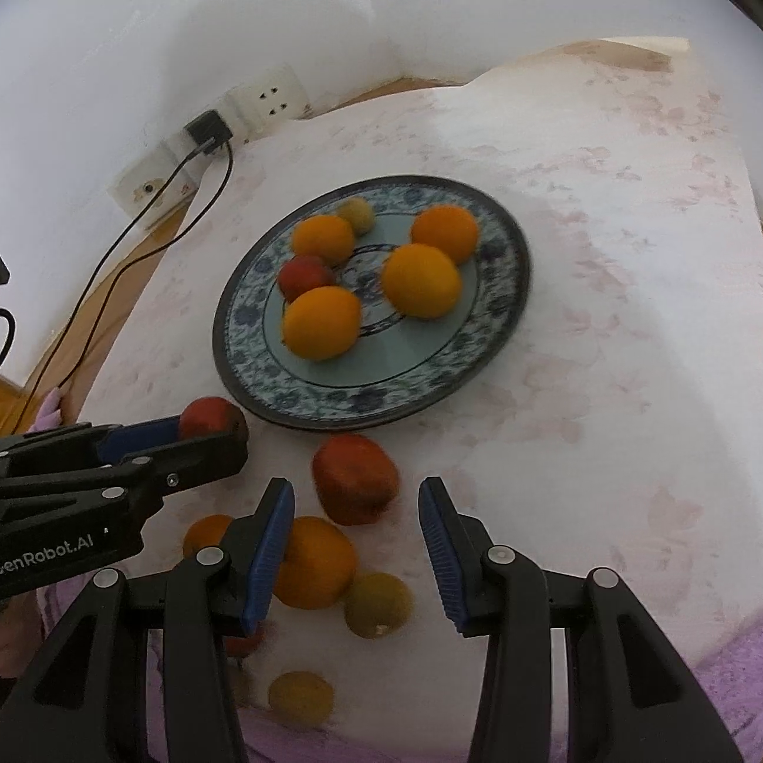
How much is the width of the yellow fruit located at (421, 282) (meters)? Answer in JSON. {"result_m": 0.036}
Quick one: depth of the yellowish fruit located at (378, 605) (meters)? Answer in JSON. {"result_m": 0.106}
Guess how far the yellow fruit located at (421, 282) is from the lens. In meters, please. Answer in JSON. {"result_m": 0.145}
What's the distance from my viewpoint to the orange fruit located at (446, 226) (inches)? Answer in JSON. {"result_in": 6.1}
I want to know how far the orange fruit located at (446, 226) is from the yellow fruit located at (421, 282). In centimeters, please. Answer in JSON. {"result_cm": 3.8}
